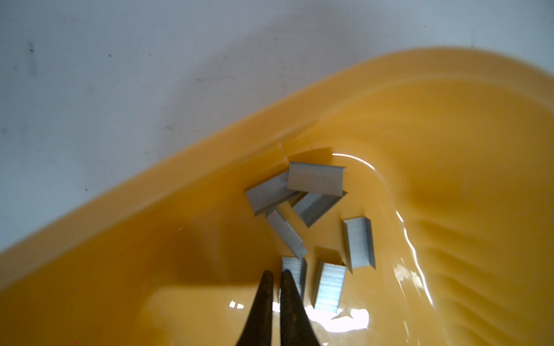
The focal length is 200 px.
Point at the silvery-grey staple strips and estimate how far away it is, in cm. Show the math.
Position in the image: (314, 181)
Edge pixels: (288, 174), (343, 182)
Span in the image = sqrt((343 - 288)**2 + (182 - 174)**2) = 56 px
Actual span ~ 2.6 cm
Distance = focal length * actual span / span in the image = 200 * 2.6 / 56 = 9.3 cm
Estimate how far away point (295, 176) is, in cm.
9.3
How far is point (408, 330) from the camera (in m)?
0.11
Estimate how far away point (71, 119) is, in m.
0.10
